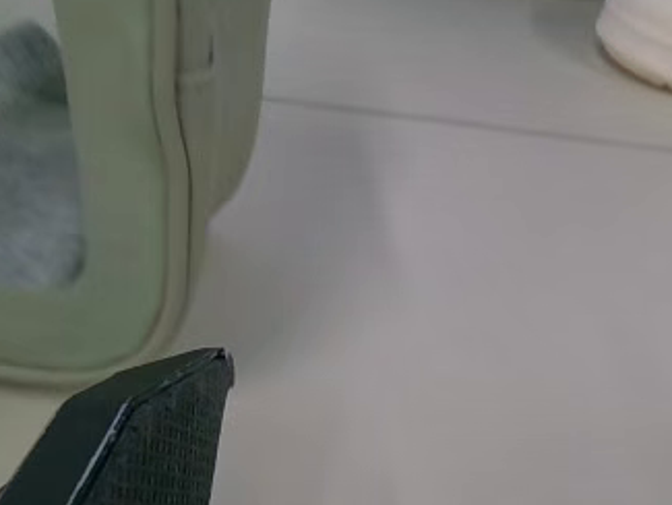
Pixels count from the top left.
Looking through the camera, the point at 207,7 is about 17.3 cm away.
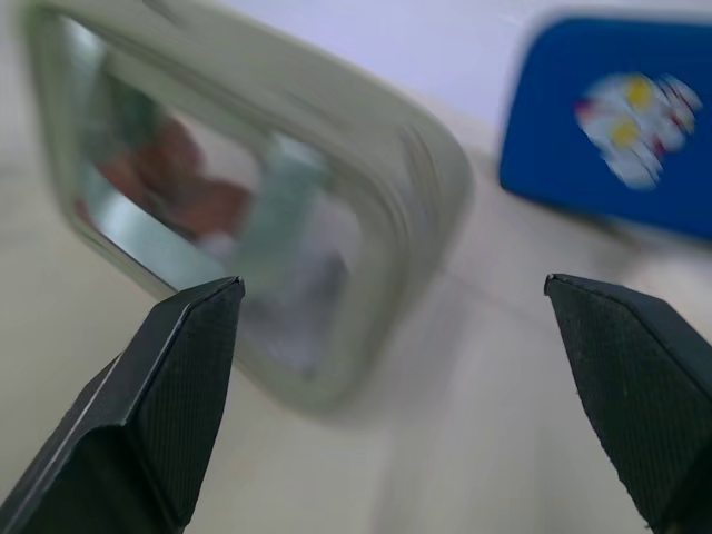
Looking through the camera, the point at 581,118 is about 41.6 cm away.
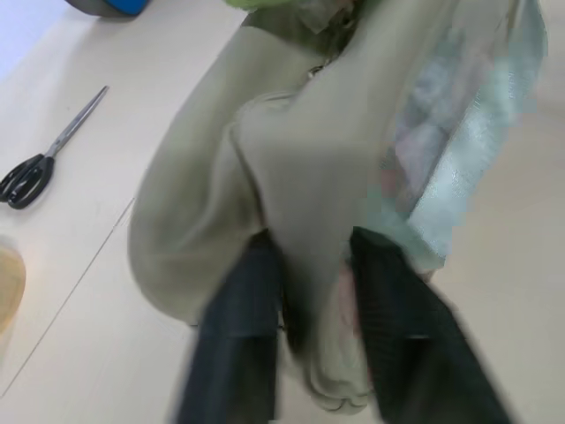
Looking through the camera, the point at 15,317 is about 29.0 cm away.
